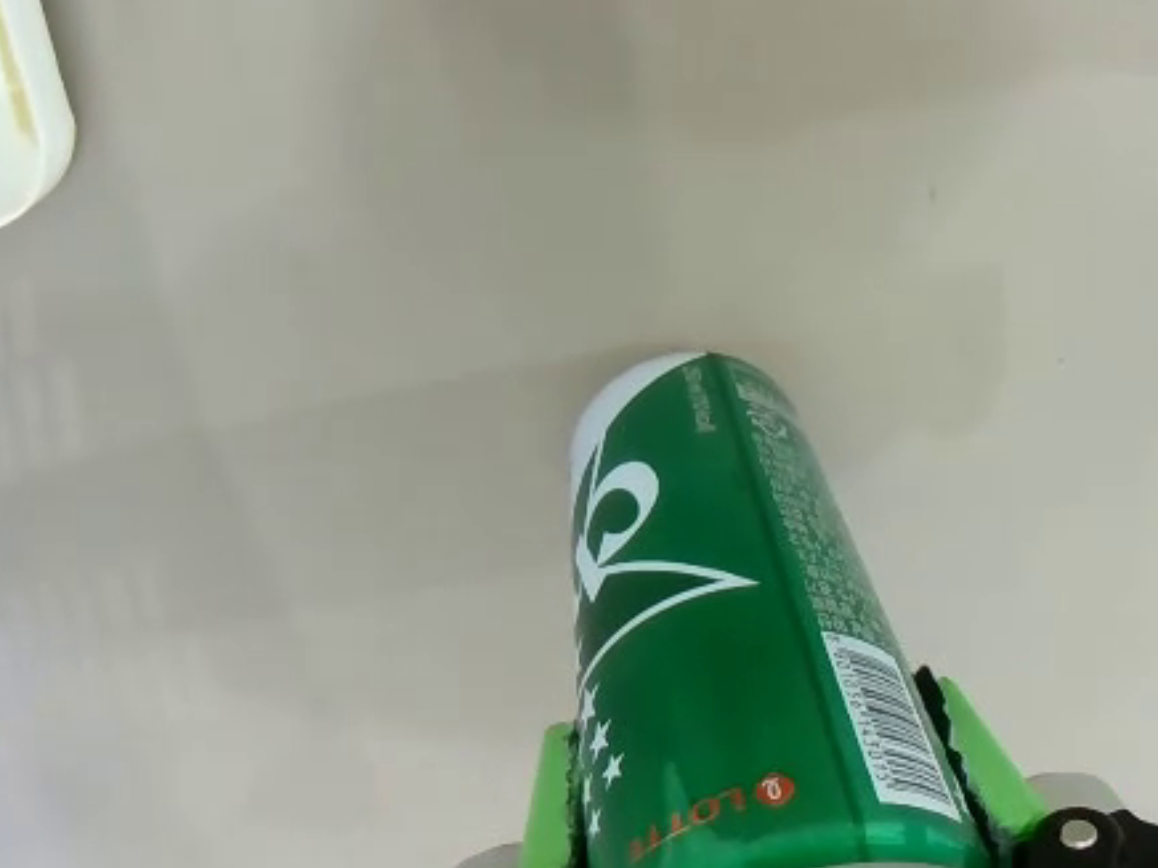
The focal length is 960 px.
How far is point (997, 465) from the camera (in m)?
0.23
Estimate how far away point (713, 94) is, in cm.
17.6
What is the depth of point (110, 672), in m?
0.23
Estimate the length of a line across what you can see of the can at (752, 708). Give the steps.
Real size ≈ 4.9 cm
Opposite edges: (580, 731), (912, 687)
Size in pixels = √((912 − 580)² + (731 − 687)²) = 335 px
